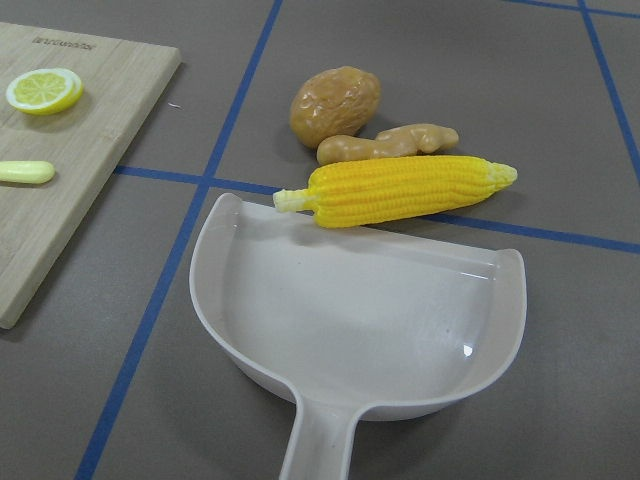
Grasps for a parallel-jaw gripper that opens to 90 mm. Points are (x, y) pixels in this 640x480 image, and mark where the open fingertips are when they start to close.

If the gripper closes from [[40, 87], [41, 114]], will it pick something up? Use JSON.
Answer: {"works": false, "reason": "too_narrow"}

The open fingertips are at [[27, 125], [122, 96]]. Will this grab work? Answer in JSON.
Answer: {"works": false, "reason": "slips"}

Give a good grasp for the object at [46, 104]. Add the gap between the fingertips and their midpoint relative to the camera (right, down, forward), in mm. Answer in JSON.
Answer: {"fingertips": [[1, 114], [95, 85]], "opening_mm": 85, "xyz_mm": [-250, -132, 429]}

